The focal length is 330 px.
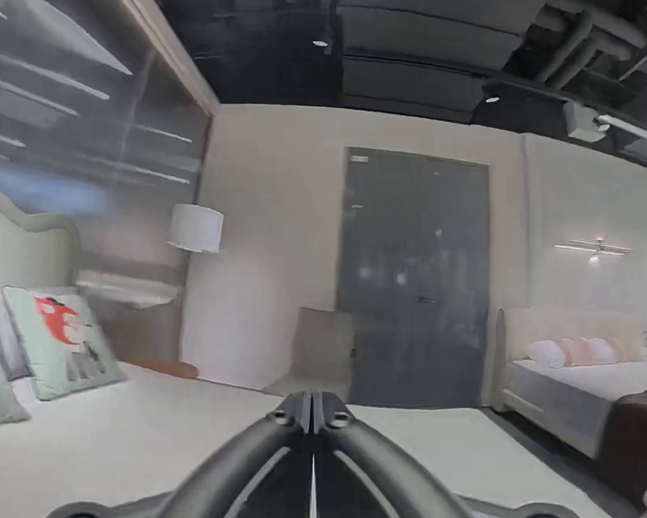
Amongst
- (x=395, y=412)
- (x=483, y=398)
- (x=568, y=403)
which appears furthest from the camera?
(x=483, y=398)

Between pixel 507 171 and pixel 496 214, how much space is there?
0.491m

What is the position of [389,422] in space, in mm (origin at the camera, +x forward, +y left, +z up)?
(1076, -233, -582)

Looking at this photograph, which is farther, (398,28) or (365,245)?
(365,245)

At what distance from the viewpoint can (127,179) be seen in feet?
6.200

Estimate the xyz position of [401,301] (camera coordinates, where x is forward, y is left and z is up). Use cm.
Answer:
(284.9, -68.3, -37.3)

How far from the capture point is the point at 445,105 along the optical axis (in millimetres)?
2832

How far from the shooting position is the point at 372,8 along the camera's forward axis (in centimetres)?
175.0

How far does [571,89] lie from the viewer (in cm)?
286.4

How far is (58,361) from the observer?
81.9 centimetres

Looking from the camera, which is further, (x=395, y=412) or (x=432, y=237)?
(x=432, y=237)

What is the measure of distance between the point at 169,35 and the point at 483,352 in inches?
147.01

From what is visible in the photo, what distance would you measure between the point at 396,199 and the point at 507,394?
6.560 ft

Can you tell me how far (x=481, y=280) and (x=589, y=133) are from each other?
7.478 feet

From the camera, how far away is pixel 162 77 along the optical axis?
2.088 m

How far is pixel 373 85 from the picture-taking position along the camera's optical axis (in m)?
2.683

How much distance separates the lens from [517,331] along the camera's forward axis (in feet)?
8.332

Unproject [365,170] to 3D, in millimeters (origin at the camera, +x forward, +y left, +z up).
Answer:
(2984, -387, 817)

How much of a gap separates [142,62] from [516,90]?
3.726m

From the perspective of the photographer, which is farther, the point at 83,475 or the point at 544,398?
the point at 544,398

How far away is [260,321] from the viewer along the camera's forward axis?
2856 mm

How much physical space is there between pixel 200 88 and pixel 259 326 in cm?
221.8

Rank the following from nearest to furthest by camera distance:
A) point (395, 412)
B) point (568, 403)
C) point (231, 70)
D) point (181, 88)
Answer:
point (395, 412) → point (568, 403) → point (181, 88) → point (231, 70)
